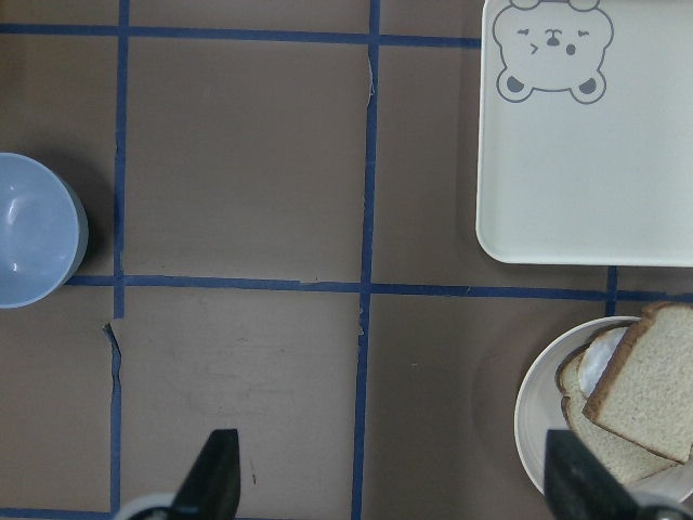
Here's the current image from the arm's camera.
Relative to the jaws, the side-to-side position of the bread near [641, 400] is 252 mm to the right.
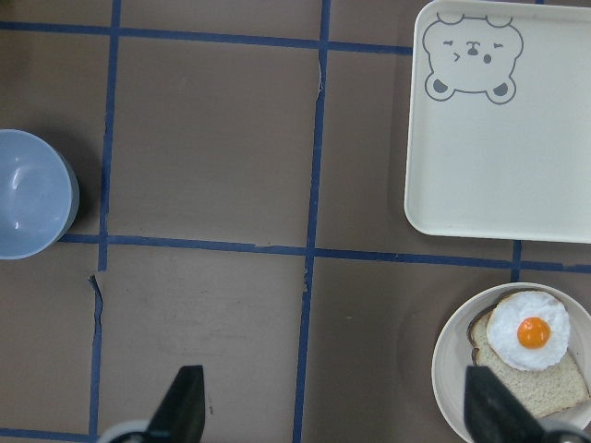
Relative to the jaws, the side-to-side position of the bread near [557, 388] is 280 mm to the right.
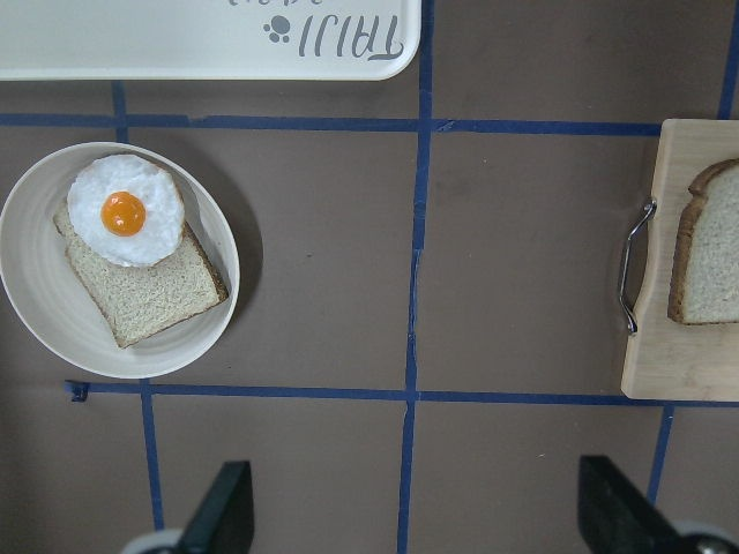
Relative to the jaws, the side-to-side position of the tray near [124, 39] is 205 mm to the left.
